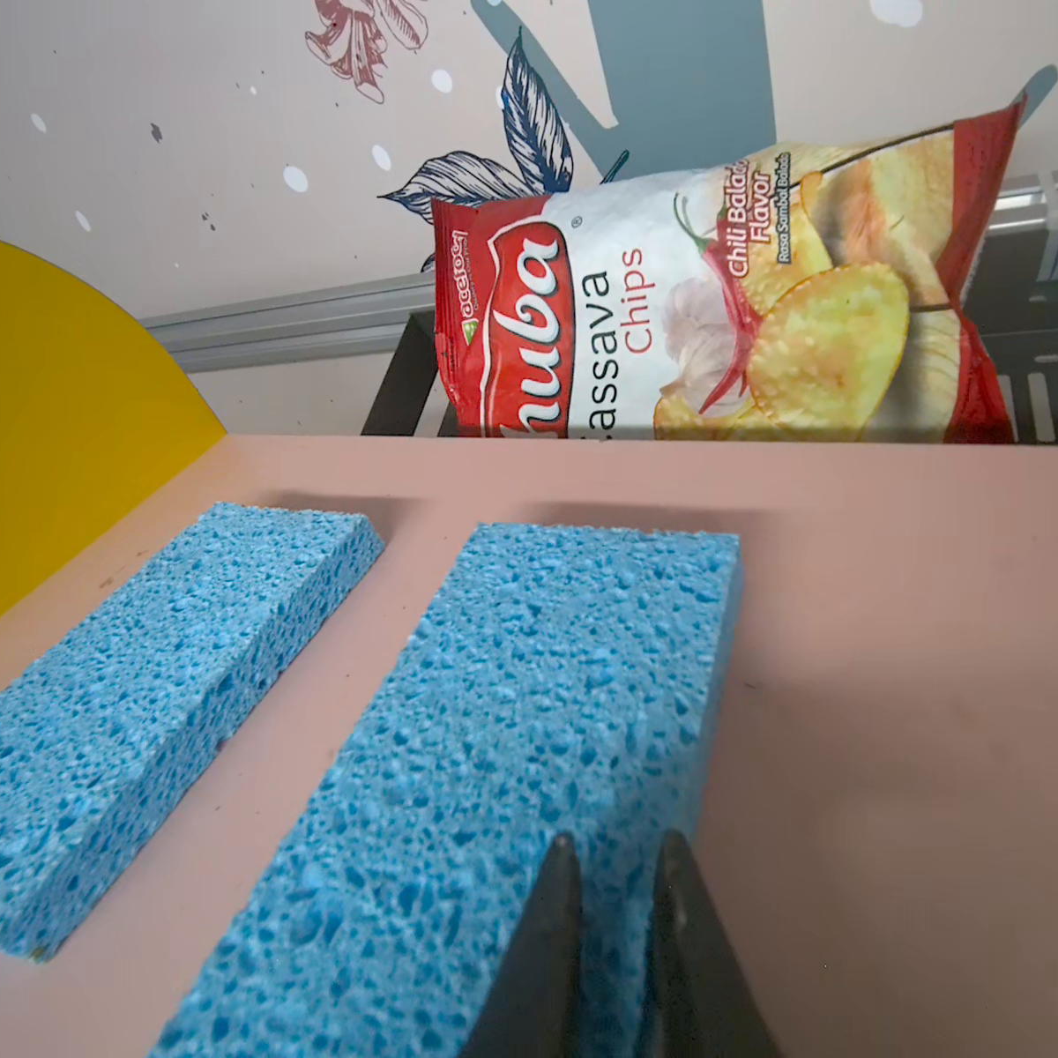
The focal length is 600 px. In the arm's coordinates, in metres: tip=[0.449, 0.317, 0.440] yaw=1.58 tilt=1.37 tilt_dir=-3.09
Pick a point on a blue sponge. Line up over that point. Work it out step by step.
Blue sponge: at (7, 831)
Where the gripper would land: (612, 859)
Gap right in the picture ≈ -0.144 m
Gap up in the picture ≈ 0.023 m
Picture right, in the arm's axes = (cos(yaw), sin(yaw)) = (cos(1.58), sin(1.58)) = (-0.009, 1.000)
Picture up, in the arm's axes = (-sin(yaw), cos(yaw)) = (-1.000, -0.009)
Move = gap right · picture right + gap up · picture up = -0.144 · (-0.009, 1.000) + 0.023 · (-1.000, -0.009) = (-0.022, -0.144) m
New position = tip + move = (0.449, 0.317) + (-0.022, -0.144) = (0.427, 0.173) m
Length of the move = √((-0.022)² + (-0.144)²) = 0.146 m
Lined up already (within 0.02 m)? 0.146 ≥ 0.02, so no
